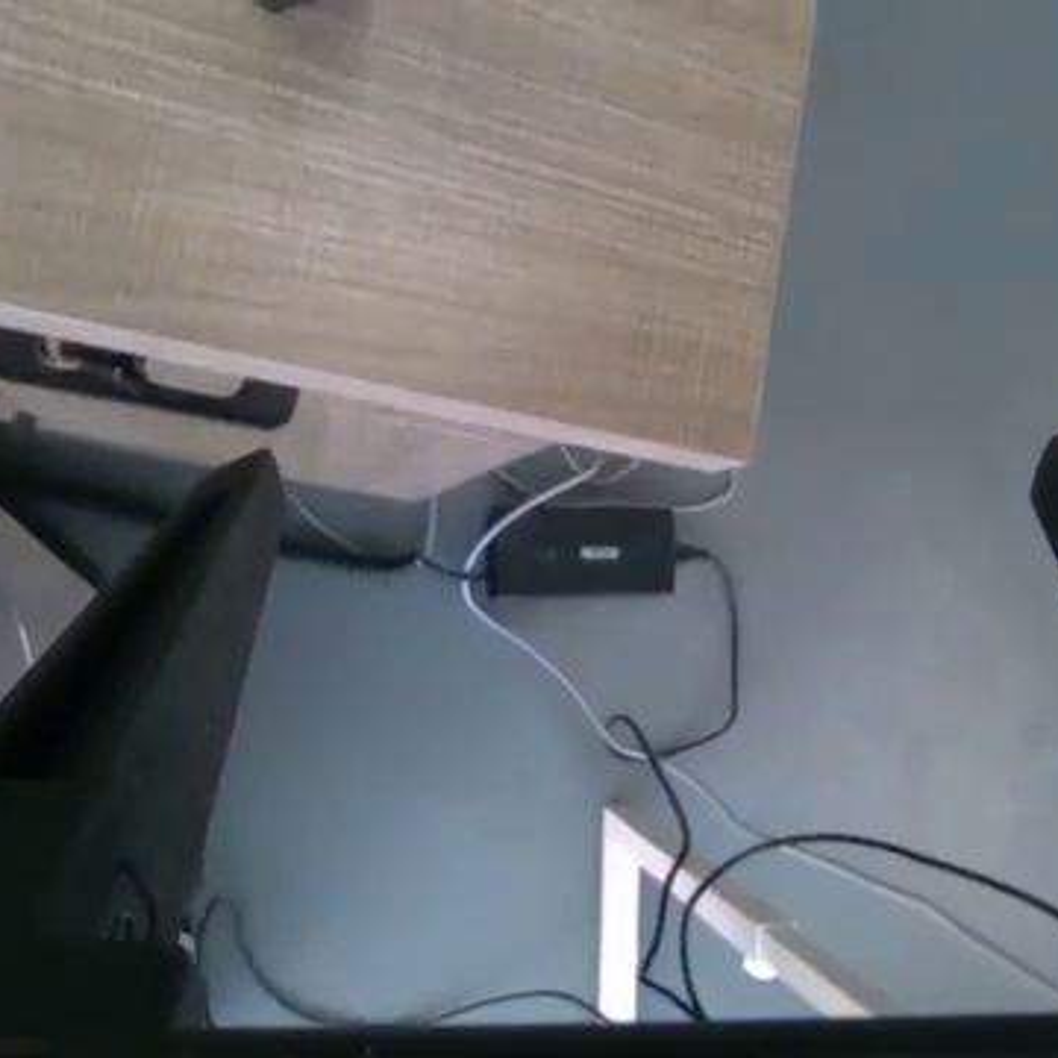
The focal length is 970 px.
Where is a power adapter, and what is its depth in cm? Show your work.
Pixel: (571, 548)
Opposite edges: (489, 551), (674, 551)
Apparent size = 674 - 489 = 185 px
Actual size: about 20.8 cm
Depth = focal length * actual size / apparent size = 970 * 20.8 / 185 = 109.1 cm
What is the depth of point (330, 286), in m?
0.28
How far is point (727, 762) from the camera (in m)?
1.12
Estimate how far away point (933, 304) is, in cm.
125.5
